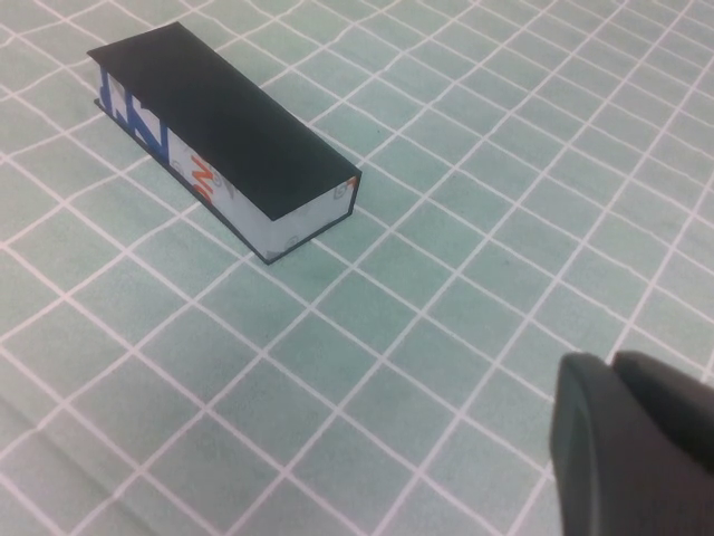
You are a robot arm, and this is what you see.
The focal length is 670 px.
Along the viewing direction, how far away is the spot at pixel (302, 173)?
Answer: 14.7 in
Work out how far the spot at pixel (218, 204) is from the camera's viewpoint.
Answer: 15.1 in
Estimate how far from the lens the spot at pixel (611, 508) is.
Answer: 2.8 in
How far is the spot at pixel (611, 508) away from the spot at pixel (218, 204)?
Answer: 13.2 in
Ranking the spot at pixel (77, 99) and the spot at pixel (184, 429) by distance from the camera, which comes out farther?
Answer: The spot at pixel (77, 99)
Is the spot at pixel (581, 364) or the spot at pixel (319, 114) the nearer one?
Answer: The spot at pixel (581, 364)
